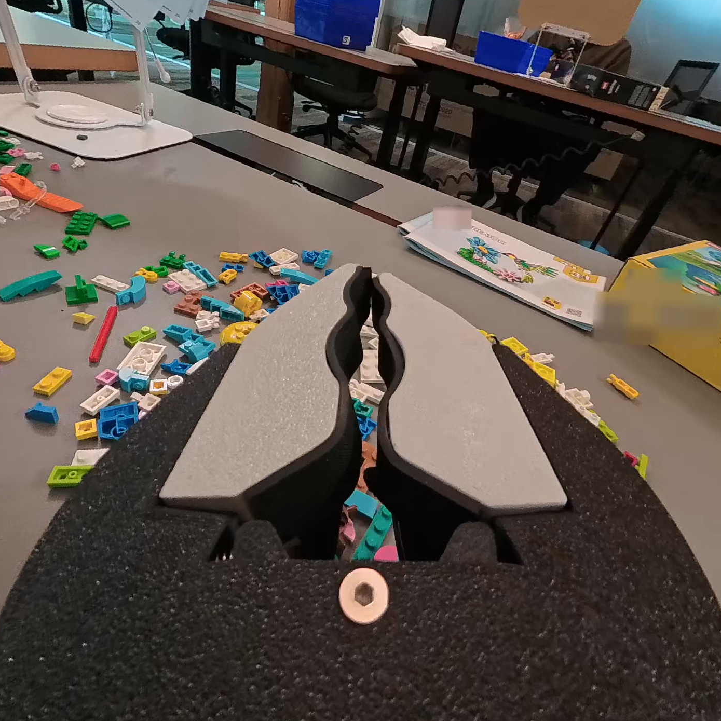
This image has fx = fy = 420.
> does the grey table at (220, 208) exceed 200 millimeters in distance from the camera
Yep.
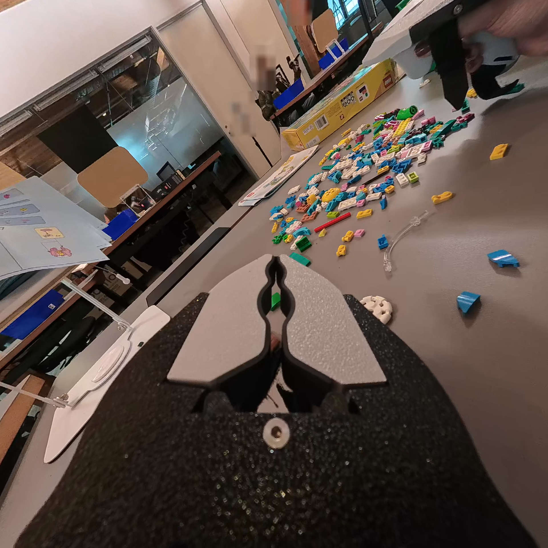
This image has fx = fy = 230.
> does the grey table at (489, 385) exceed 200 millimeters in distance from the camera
Nope.
